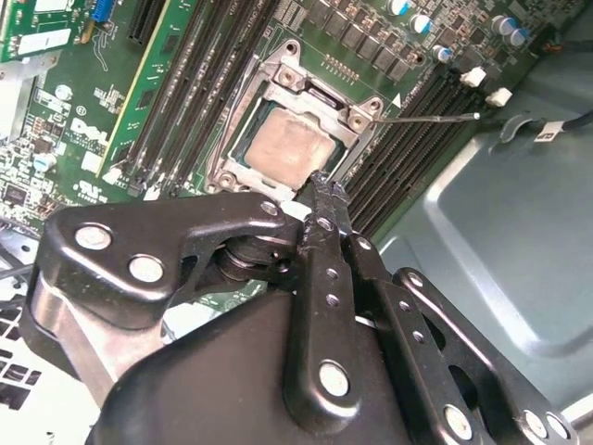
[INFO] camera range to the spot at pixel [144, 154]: 21.3 cm.
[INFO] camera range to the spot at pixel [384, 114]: 21.2 cm.
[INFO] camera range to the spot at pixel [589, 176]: 15.2 cm.
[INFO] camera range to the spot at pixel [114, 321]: 6.6 cm.
